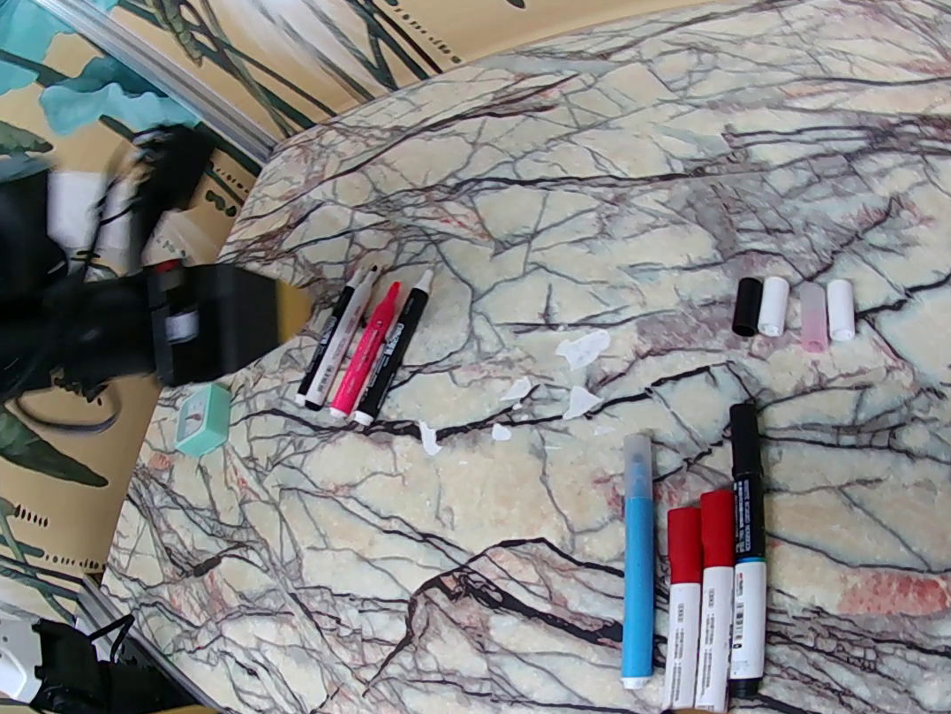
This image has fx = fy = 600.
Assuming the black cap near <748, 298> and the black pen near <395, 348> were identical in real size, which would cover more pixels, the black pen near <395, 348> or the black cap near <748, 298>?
the black cap
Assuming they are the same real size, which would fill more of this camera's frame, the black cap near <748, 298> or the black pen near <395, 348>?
the black cap
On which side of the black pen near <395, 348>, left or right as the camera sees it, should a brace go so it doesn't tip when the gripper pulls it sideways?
right
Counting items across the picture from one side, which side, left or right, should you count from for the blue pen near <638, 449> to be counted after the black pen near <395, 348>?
left
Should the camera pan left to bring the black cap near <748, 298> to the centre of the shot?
no
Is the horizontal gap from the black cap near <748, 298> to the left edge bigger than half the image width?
yes
